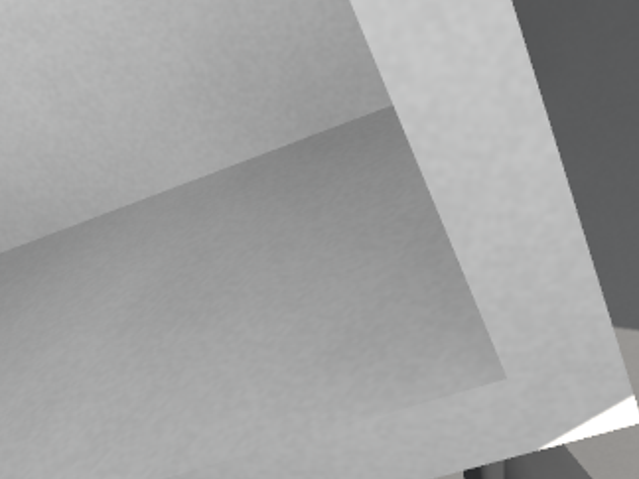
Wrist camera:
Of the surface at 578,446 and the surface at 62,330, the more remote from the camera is the surface at 578,446.
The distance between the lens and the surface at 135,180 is 108 millimetres.
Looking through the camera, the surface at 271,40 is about 98 millimetres away.
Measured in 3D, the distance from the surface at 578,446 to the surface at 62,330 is 84 millimetres.
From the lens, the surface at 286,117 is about 103 millimetres away.
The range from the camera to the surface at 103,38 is 98 millimetres.
